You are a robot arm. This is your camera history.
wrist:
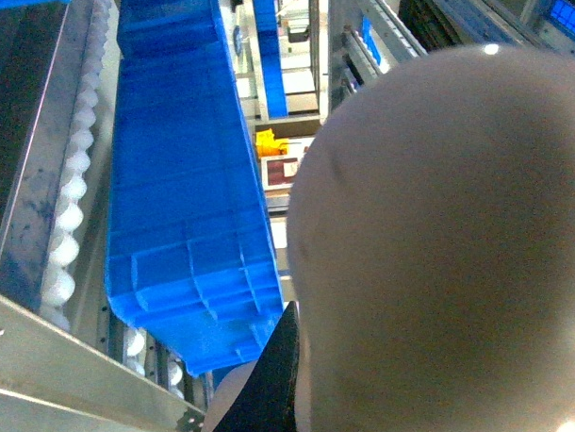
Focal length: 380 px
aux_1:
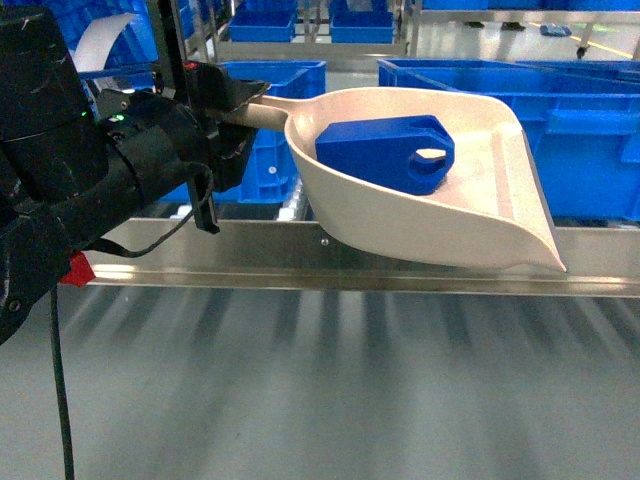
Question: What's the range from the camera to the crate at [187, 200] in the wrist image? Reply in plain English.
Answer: It's about 0.395 m away.

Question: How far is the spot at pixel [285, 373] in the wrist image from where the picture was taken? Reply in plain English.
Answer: Looks like 0.076 m.

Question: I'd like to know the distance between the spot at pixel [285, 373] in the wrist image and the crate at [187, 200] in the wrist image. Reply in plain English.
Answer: About 0.339 m.

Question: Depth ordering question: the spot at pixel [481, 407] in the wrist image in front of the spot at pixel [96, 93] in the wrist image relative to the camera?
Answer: Yes.

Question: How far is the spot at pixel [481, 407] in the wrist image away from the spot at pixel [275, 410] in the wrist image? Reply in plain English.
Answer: That's roughly 0.035 m.

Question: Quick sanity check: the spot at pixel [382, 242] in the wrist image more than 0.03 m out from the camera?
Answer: Yes.

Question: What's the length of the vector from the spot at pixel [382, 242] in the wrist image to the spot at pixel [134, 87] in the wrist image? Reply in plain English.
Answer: I'd say 0.545 m.

